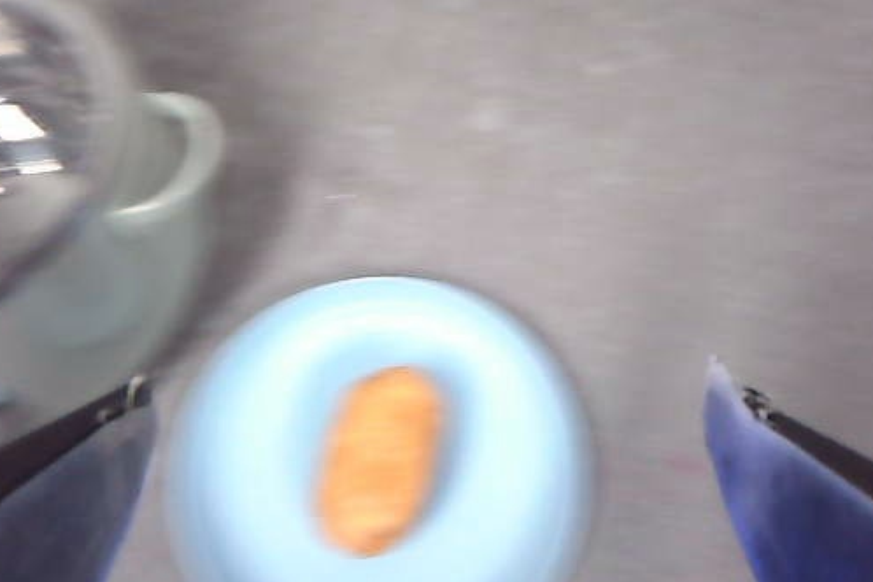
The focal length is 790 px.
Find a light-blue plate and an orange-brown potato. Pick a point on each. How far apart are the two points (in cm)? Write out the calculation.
Light-blue plate: pixel (495, 544), depth ≈ 39.1 cm
Orange-brown potato: pixel (381, 447), depth ≈ 36.1 cm
Offset across the image ≈ 7.7 cm
Depth offset = 39.1 − 36.1 = 3.0 cm
Straight-line distance = √(offset across the image² + depth offset²) = √(7.7² + 3.0²) = 8.3 cm
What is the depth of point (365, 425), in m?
0.367
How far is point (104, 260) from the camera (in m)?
0.357
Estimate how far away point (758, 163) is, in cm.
49.7
